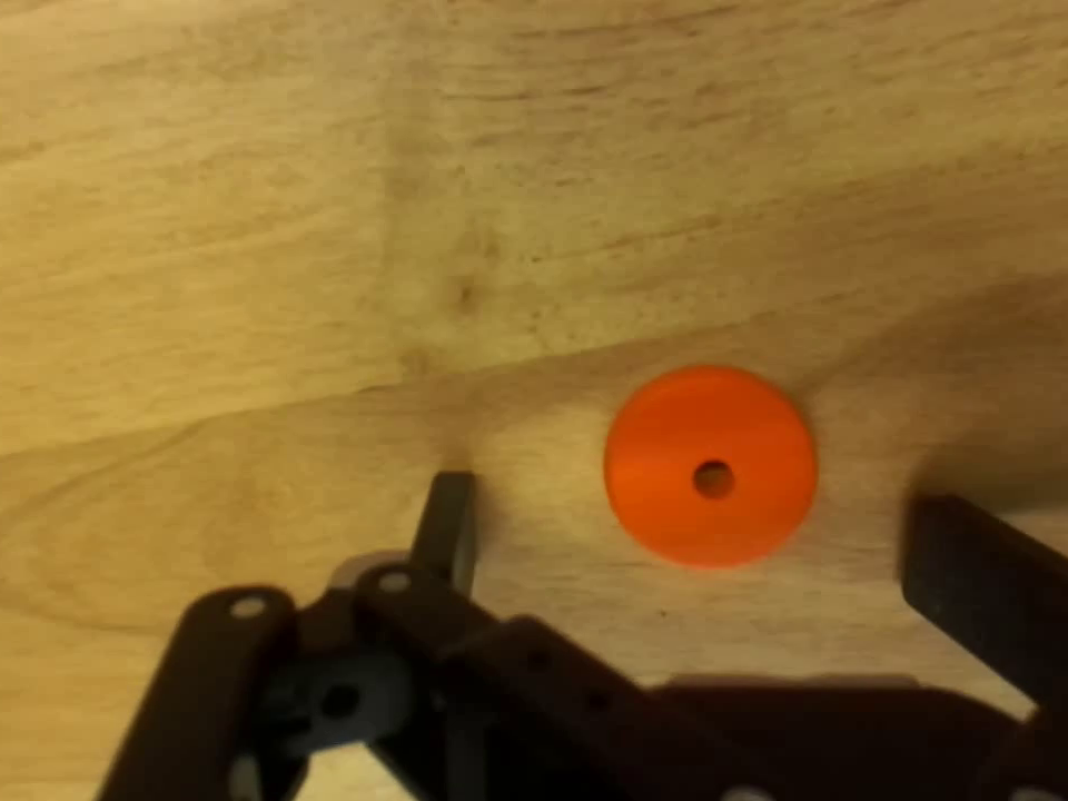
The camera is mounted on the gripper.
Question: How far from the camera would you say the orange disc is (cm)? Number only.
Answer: 14.0

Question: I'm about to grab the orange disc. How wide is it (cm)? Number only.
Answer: 3.6

